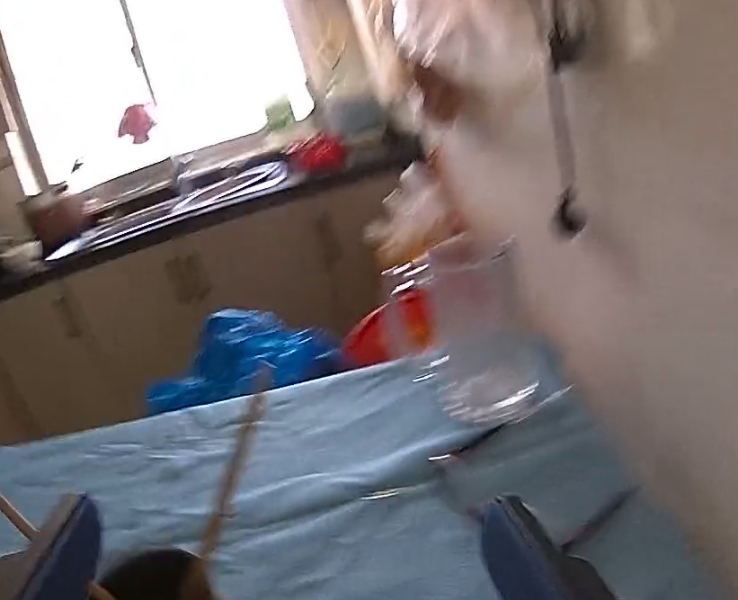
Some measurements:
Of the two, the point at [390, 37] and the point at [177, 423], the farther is the point at [390, 37].
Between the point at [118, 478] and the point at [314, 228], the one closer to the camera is the point at [118, 478].
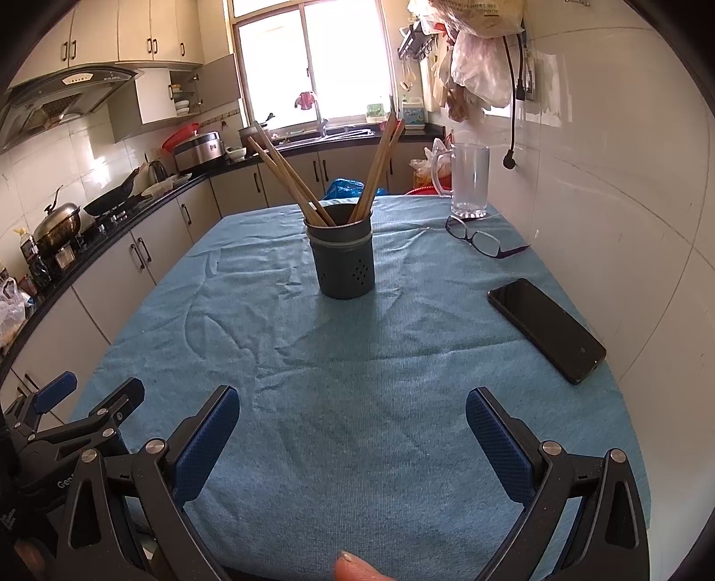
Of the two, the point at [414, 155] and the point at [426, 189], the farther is the point at [414, 155].
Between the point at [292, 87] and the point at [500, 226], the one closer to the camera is the point at [500, 226].
